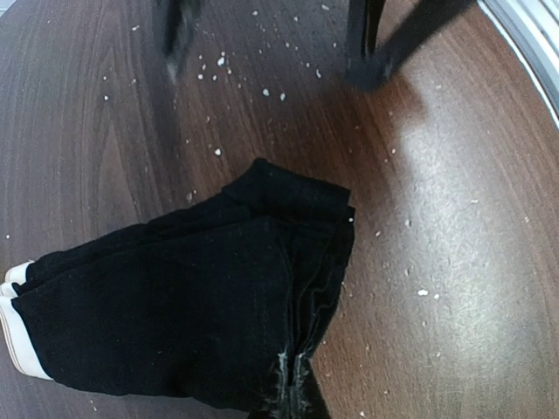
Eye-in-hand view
Please determine how far apart the surface at (217,275) and the surface at (146,193) are. I need it in centimeters. Digits only. Answer: 6.7
Please determine how far apart the surface at (145,76) and the surface at (244,94) are. I need it in centimeters. Digits only. Answer: 7.9
Please determine how far apart the surface at (459,267) and the surface at (44,113) are. I need it in centimeters. Digits only. Answer: 32.5
Which object lies further away from the lens, the surface at (498,264) or the surface at (244,94)? Answer: surface at (244,94)
From the camera's viewpoint, is the surface at (44,113) closer in than the surface at (217,275)? Return a boolean. Answer: False
